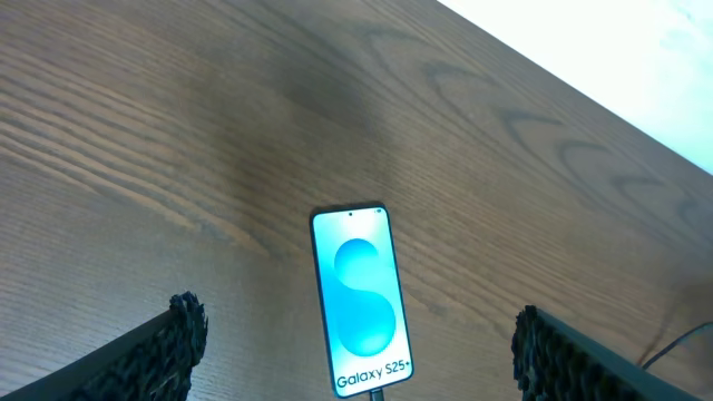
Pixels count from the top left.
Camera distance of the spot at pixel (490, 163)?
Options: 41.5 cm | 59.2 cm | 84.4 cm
41.5 cm
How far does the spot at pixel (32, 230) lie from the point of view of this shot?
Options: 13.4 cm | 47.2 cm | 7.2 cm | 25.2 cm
25.2 cm
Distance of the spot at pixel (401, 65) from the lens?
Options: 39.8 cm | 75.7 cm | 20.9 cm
39.8 cm
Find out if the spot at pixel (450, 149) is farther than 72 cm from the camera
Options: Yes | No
No
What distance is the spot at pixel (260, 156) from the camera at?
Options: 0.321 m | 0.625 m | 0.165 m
0.321 m
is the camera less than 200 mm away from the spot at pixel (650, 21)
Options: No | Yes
No
